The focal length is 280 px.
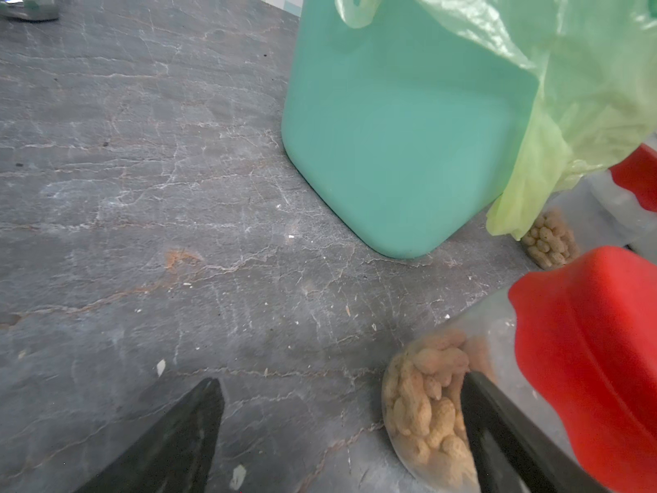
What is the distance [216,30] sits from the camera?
1.078ft

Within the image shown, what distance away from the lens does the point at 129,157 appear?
7.65 inches

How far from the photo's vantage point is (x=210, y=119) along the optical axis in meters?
0.24

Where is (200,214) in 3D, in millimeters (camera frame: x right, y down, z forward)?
(-87, -21, 191)

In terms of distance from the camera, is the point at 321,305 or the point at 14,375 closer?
the point at 14,375

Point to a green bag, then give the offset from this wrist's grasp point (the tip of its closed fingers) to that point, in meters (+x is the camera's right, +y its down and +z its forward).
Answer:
(589, 99), offset (0.100, -0.103, 0.007)

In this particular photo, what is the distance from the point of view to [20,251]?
14.4 cm

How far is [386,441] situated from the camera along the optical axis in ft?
0.51

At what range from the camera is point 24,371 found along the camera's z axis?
12.2cm

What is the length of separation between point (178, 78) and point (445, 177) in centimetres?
25.4

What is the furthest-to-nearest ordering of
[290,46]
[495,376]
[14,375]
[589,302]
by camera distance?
[290,46]
[14,375]
[495,376]
[589,302]

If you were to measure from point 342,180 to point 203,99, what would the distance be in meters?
0.16

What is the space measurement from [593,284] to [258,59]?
370 millimetres

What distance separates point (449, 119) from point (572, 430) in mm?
124

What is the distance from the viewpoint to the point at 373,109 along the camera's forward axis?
0.16 metres

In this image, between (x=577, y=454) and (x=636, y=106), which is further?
(x=636, y=106)

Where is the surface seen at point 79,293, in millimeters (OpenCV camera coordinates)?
(-124, 22, 143)

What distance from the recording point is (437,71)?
0.410ft
